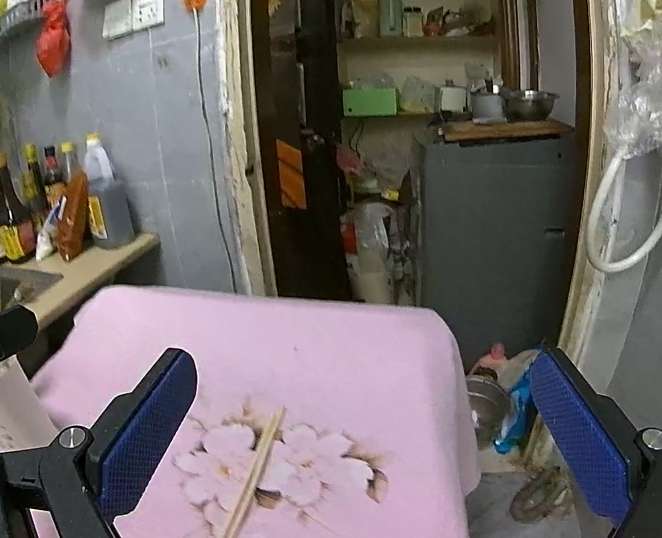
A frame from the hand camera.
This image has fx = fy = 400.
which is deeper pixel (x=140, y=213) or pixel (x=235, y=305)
pixel (x=140, y=213)
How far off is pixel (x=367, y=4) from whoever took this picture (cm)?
164.6
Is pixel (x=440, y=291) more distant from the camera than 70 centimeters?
yes
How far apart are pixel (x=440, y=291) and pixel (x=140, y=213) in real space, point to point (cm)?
87.5
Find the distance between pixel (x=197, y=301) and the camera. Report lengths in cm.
53.2
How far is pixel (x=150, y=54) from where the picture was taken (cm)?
68.8
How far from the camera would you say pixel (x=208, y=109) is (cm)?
72.5
